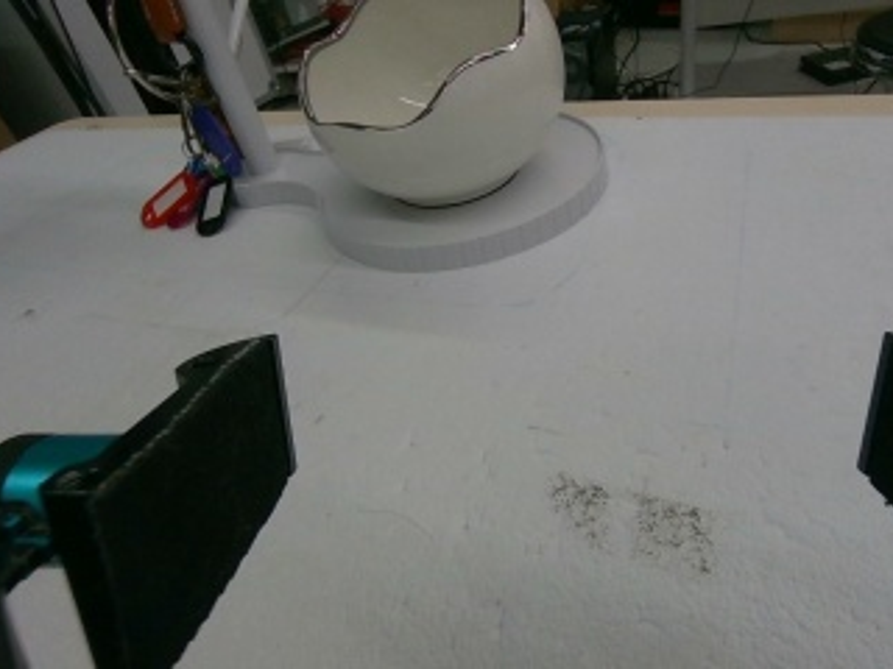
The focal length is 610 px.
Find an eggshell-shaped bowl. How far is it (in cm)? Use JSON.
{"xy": [478, 93], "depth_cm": 26.2}
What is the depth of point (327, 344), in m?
0.271
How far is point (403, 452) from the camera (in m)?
0.218
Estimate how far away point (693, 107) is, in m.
0.426
